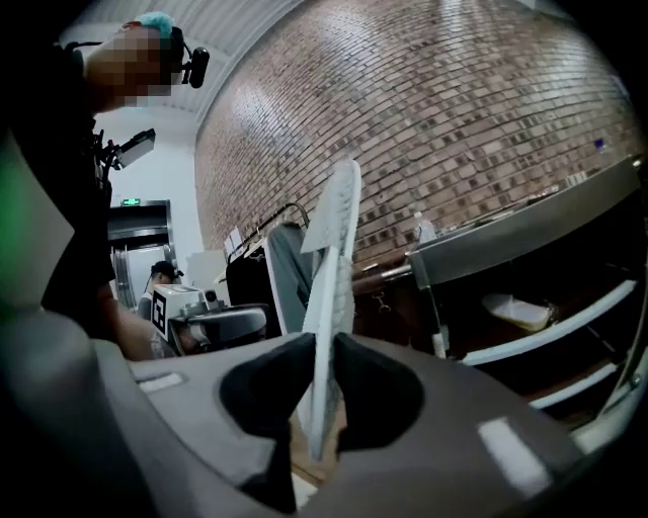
Query: i need the depth for pixel (457, 255)
Result: 23.9 cm
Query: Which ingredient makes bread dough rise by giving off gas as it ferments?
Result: Yeast
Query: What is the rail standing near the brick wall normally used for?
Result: Hanging clothes
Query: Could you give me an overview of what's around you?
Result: Your dark gripper fingers are holding a white, slipper-like item upright in front of a patterned brick wall. A person wearing head-mounted gear stands on the left, with another person in a cap farther back near a doorway. There is a rail with garments in the middle and a shelving unit on the right.
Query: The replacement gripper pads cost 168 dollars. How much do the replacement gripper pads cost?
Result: The replacement gripper pads cost 168 dollars.
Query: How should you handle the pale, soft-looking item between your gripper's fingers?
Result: Hold it with a gentle, steady grip so that it doesn't get crushed or slip out.
